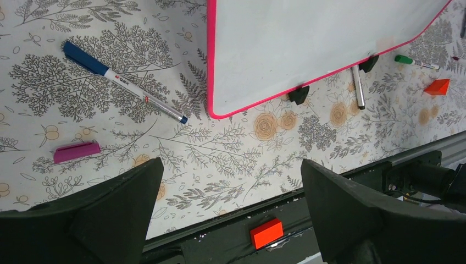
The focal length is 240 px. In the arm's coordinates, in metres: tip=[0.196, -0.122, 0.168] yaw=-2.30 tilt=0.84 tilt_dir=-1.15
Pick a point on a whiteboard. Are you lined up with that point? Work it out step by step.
Whiteboard: at (282, 42)
Going straight down, the gripper lands at: (178, 134)
Gap right in the picture ≈ 0.086 m
Gap up in the picture ≈ 0.099 m
Picture right, in the arm's axes = (cos(yaw), sin(yaw)) = (cos(-2.30), sin(-2.30)) = (-0.666, -0.746)
Picture up, in the arm's axes = (-sin(yaw), cos(yaw)) = (0.746, -0.666)
Move = gap right × picture right + gap up × picture up = 0.086 × (-0.666, -0.746) + 0.099 × (0.746, -0.666) = (0.017, -0.130) m
Target = tip + move = (0.196, -0.122) + (0.017, -0.130) = (0.213, -0.252) m
Length of the move = √(0.017² + (-0.130)²) = 0.131 m
Lined up (within 0.02 m)? 0.131 ≥ 0.02, so no
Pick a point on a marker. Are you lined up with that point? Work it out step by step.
Marker: at (75, 53)
Going straight down, the gripper lands at: (178, 134)
Gap right in the picture ≈ -0.101 m
Gap up in the picture ≈ 0.086 m
Picture right, in the arm's axes = (cos(yaw), sin(yaw)) = (cos(-2.30), sin(-2.30)) = (-0.666, -0.746)
Picture up, in the arm's axes = (-sin(yaw), cos(yaw)) = (0.746, -0.666)
Move = gap right × picture right + gap up × picture up = -0.101 × (-0.666, -0.746) + 0.086 × (0.746, -0.666) = (0.131, 0.018) m
Target = tip + move = (0.196, -0.122) + (0.131, 0.018) = (0.327, -0.104) m
Length of the move = √(0.131² + 0.018²) = 0.132 m
Lined up (within 0.02 m)? 0.132 ≥ 0.02, so no
